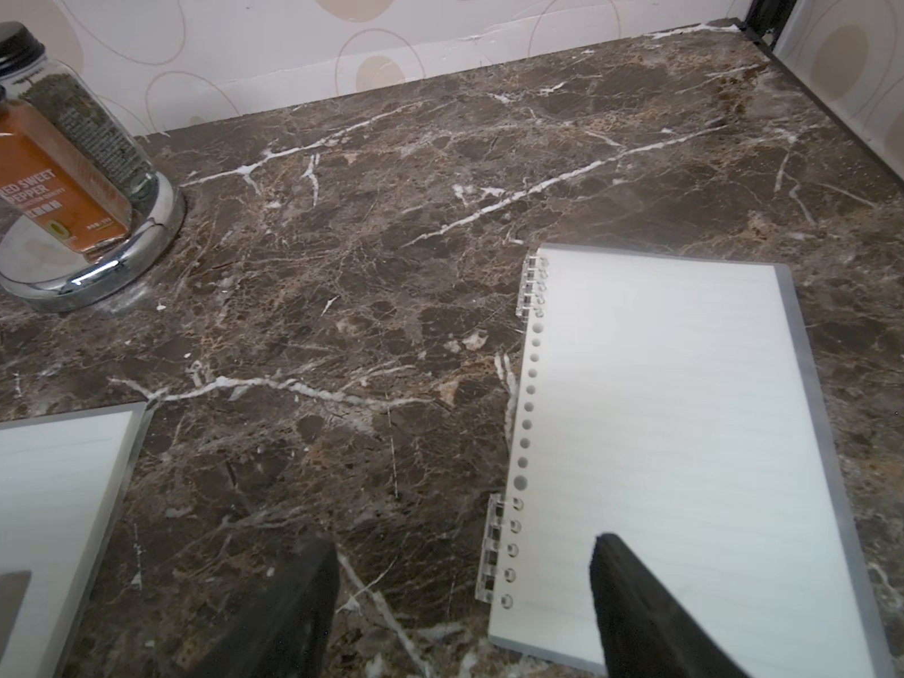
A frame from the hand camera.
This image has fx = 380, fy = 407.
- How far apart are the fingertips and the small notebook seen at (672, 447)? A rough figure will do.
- 14 cm.
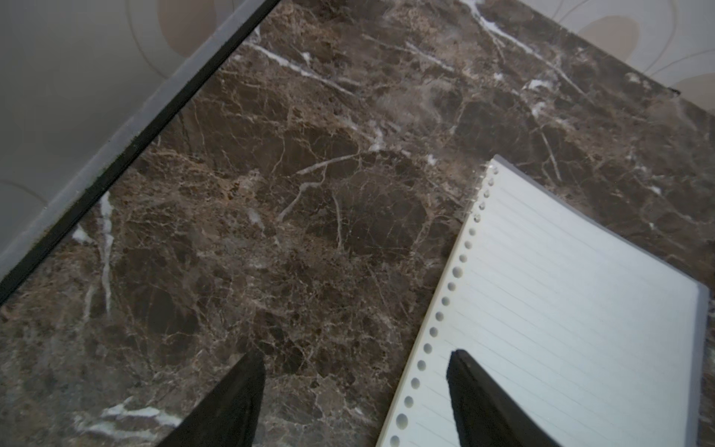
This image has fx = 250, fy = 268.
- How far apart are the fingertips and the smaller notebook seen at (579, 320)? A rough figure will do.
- 17 cm.
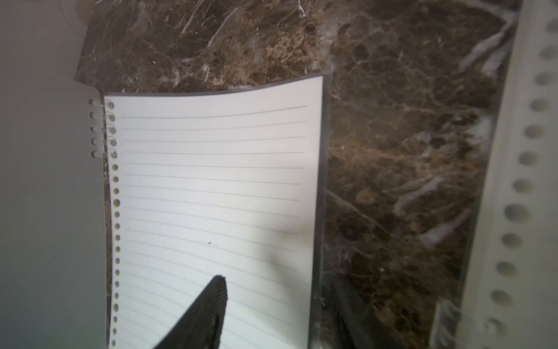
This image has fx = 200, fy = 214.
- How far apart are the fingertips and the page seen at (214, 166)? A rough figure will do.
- 9 cm.
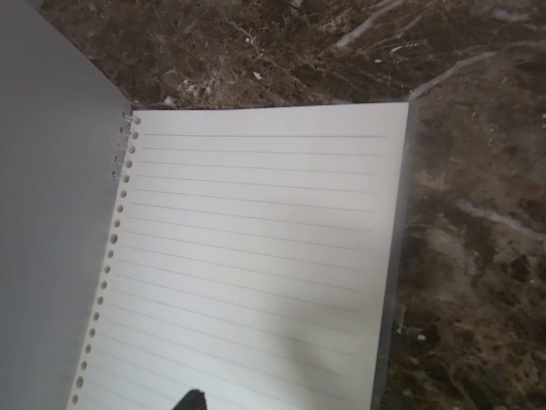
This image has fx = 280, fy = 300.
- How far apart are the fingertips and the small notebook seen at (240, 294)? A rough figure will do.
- 7 cm.
